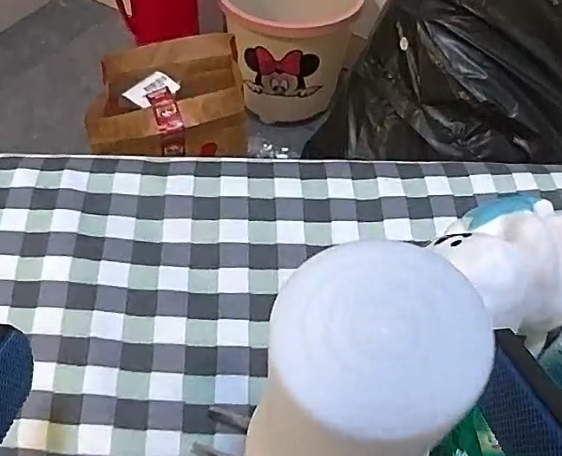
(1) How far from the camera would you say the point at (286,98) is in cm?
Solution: 85.1 cm
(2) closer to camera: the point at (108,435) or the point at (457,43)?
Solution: the point at (108,435)
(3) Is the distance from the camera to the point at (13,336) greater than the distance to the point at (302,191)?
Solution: no
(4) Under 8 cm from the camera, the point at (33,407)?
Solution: no
